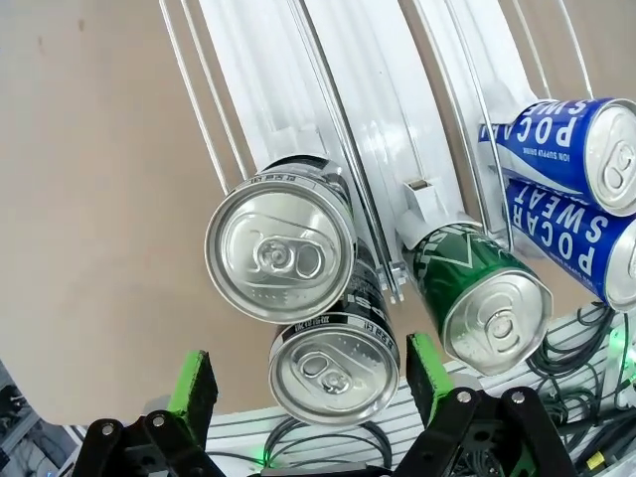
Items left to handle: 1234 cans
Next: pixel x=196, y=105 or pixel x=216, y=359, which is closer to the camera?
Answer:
The closer one is pixel x=196, y=105.
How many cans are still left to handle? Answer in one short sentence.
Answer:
There are 1234 cans left to handle.
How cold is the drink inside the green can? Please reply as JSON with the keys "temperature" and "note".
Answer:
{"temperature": null, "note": "The photo can't show how cold the drink is."}
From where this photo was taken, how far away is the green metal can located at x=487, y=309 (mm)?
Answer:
Estimated at 132 mm.
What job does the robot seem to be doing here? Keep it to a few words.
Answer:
Handling drink cans on a rack
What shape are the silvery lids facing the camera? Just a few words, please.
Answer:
Round, like discs
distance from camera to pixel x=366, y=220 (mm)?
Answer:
It's 259 mm away.
